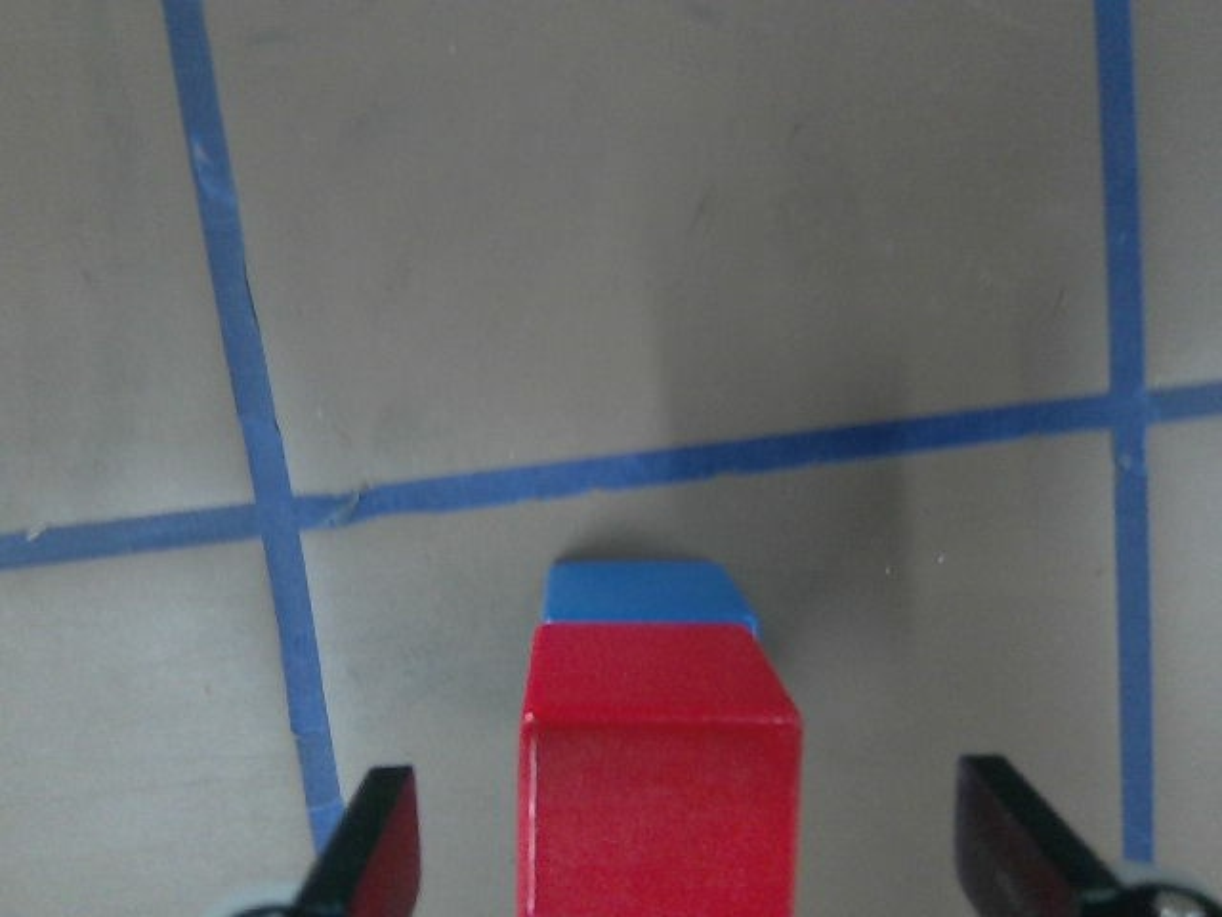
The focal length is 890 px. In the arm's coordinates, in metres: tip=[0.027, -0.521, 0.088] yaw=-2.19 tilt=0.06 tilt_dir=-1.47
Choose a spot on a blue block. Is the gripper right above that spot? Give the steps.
Blue block: pixel (587, 591)
Where the gripper would land: (680, 778)
Gap right in the image ≈ -0.016 m
Gap up in the image ≈ 0.022 m
Image right, in the arm's axes = (cos(yaw), sin(yaw)) = (cos(-2.19), sin(-2.19)) = (-0.580, -0.814)
Image up, in the arm's axes = (-sin(yaw), cos(yaw)) = (0.814, -0.580)
Move = gap right × image right + gap up × image up = -0.016 × (-0.580, -0.814) + 0.022 × (0.814, -0.580) = (0.027, 0.000) m
Target = tip + move = (0.027, -0.521) + (0.027, 0.000) = (0.054, -0.521) m
Distance to move = √(0.027² + 0.000²) = 0.027 m
Lined up (within 0.02 m)? 0.027 ≥ 0.02, so no
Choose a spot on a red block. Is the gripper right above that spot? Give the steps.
Red block: pixel (659, 726)
Where the gripper would land: (680, 778)
Gap right in the image ≈ -0.004 m
Gap up in the image ≈ 0.013 m
Image right, in the arm's axes = (cos(yaw), sin(yaw)) = (cos(-2.19), sin(-2.19)) = (-0.580, -0.814)
Image up, in the arm's axes = (-sin(yaw), cos(yaw)) = (0.814, -0.580)
Move = gap right × image right + gap up × image up = -0.004 × (-0.580, -0.814) + 0.013 × (0.814, -0.580) = (0.013, -0.004) m
Target = tip + move = (0.027, -0.521) + (0.013, -0.004) = (0.040, -0.525) m
Distance to move = √(0.013² + (-0.004)²) = 0.014 m
Lined up (within 0.02 m)? 0.014 < 0.02, so yes
